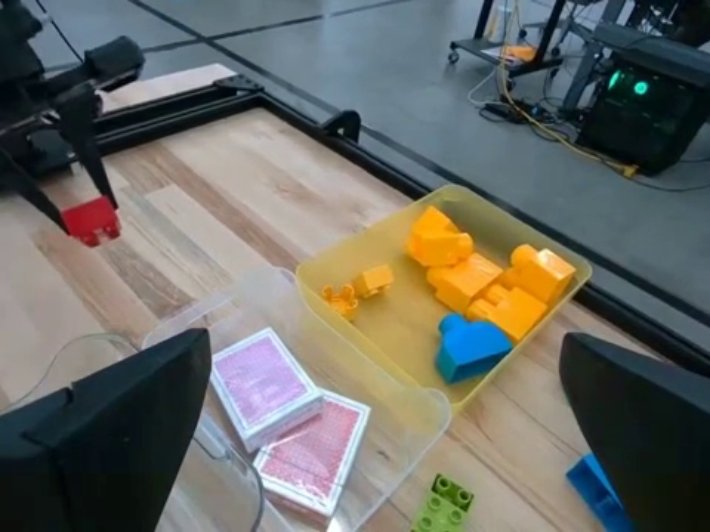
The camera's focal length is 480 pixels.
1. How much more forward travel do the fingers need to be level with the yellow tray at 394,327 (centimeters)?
33.9 centimeters
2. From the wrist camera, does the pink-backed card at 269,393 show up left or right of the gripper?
left
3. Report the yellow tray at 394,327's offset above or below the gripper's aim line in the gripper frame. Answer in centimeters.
down 17.1 centimeters
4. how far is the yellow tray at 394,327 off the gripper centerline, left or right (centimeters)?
right 4.0 centimeters
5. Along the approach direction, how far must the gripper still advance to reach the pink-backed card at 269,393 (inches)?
8.6 inches
